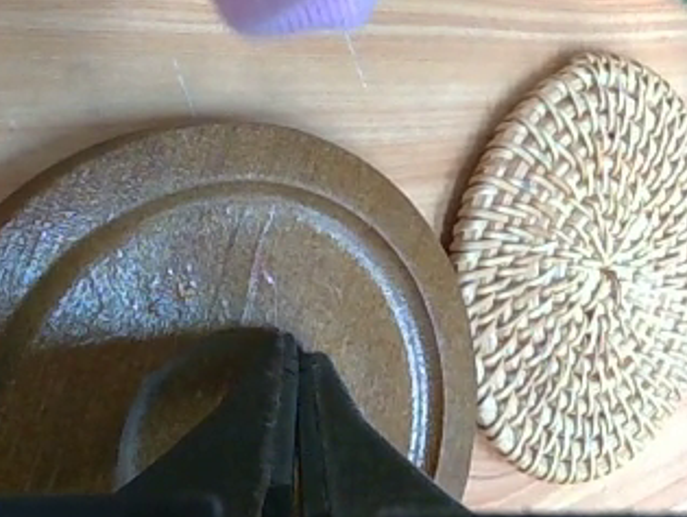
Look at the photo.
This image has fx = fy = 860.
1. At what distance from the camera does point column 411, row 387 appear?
16.2 cm
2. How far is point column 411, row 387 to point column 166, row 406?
5.0 cm
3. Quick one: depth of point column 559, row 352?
19.3 cm
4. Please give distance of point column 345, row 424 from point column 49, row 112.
6.5 cm
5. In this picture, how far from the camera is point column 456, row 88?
17.5 cm
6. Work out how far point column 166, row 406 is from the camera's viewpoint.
13.3 cm
